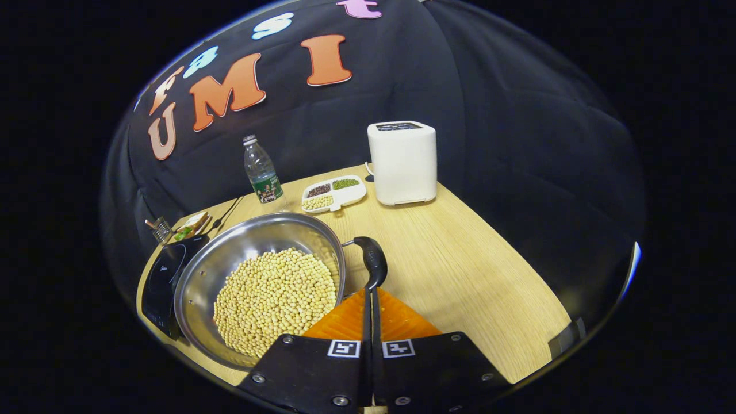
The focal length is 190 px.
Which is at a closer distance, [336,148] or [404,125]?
[404,125]

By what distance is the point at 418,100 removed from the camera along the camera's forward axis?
563 mm

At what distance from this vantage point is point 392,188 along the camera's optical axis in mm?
327

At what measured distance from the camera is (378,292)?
12.7cm

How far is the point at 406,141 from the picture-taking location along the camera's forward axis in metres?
0.274

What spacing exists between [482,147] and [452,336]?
761 millimetres

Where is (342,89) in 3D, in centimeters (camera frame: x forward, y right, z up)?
(50.8, -8.8, 48.6)

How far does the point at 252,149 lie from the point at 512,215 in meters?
0.867

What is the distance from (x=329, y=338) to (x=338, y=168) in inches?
26.25

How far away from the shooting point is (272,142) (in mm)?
554

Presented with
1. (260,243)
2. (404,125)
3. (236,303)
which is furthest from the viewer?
(404,125)

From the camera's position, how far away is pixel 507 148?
1.602ft

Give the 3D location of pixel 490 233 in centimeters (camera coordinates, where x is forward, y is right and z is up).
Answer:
(24.5, 19.5, -4.0)

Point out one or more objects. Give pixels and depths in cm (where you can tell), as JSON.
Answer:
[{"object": "white toaster", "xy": [402, 161], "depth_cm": 29.5}, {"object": "sandwich", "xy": [192, 224]}, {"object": "small wire basket", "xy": [161, 230]}, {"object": "steel pot", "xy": [247, 230], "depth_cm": 26.3}, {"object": "water bottle", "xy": [261, 169]}, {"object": "black induction cooktop", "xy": [164, 276]}]

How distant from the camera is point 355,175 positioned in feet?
1.605

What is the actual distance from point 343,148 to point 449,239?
540 mm

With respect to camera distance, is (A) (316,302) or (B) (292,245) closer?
(A) (316,302)

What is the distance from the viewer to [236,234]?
25.4 centimetres
